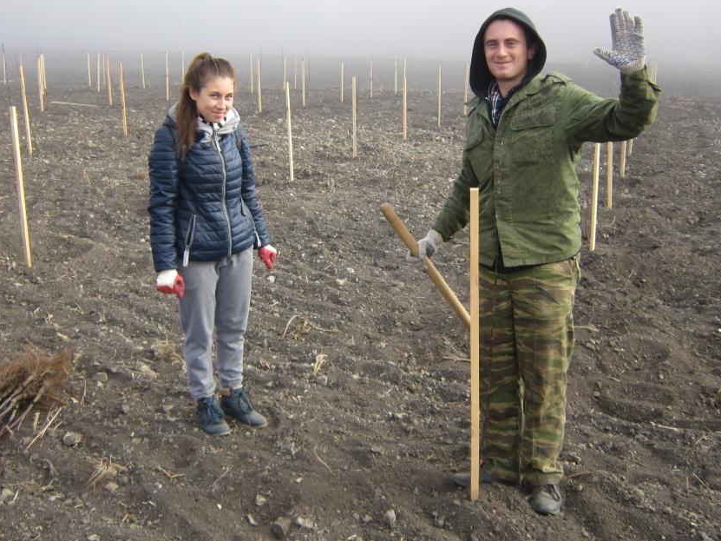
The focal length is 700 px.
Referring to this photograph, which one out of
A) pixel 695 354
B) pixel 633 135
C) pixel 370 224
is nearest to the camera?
pixel 633 135

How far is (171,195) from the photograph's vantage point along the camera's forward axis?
8.76 ft

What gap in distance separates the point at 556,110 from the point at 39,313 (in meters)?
3.37

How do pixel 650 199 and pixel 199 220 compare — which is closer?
pixel 199 220

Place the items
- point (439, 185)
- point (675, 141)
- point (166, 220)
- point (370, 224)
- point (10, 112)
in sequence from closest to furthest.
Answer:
point (166, 220), point (10, 112), point (370, 224), point (439, 185), point (675, 141)

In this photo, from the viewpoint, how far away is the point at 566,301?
2.38 m

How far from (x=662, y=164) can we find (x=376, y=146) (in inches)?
154

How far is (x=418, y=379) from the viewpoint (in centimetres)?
364

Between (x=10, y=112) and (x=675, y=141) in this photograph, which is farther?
(x=675, y=141)

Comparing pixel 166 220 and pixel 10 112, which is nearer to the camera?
pixel 166 220

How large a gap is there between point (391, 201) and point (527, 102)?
5.00 m

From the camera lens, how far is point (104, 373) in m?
3.55

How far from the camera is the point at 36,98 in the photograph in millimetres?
15447

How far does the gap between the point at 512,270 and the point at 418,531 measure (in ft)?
3.07

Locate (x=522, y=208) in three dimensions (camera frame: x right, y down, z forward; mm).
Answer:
(548, -210, 2380)

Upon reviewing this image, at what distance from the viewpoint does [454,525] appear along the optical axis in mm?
2444

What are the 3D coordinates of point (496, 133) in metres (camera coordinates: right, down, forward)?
(0.47, -0.47, 2.42)

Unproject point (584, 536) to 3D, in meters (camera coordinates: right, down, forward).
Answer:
(0.75, 0.89, 2.41)

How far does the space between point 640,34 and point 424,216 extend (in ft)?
15.6

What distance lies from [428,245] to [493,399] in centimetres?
61

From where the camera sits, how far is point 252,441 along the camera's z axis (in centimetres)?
298

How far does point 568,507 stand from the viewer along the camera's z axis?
257 cm

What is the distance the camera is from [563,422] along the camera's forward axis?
248cm
